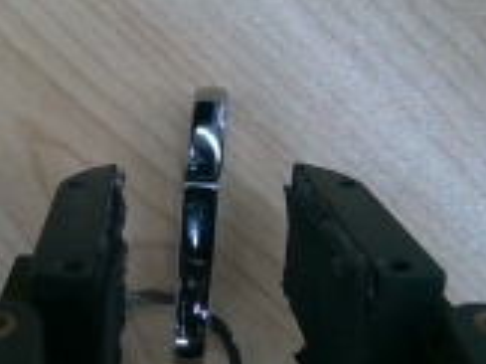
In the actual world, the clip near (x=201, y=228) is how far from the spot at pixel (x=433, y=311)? Approximately 4.4 centimetres.
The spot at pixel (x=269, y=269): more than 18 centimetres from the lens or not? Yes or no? no
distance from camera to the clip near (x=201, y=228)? Estimated at 10.9 centimetres.
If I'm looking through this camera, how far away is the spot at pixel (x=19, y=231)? About 12.3 centimetres.
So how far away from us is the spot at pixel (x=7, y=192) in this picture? The spot at pixel (x=7, y=192) sits about 12.3 centimetres away.
